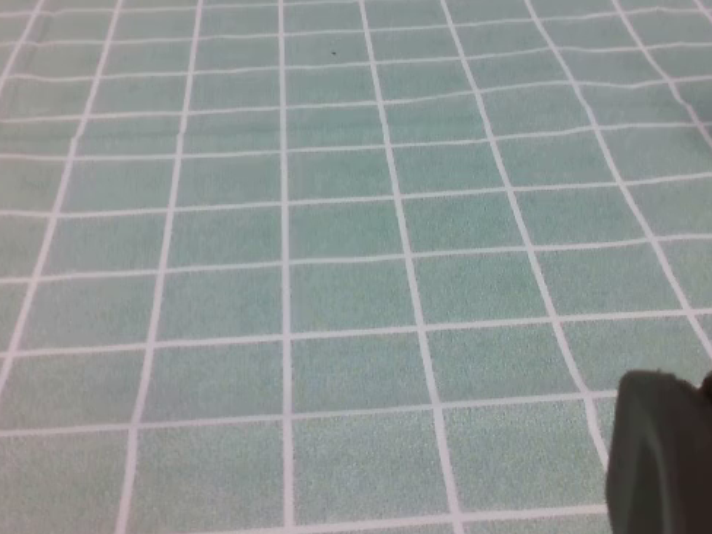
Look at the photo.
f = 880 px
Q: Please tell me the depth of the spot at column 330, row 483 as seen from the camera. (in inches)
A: 10.3
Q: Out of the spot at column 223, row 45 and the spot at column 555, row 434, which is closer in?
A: spot at column 555, row 434
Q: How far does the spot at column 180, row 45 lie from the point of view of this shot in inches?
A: 18.9
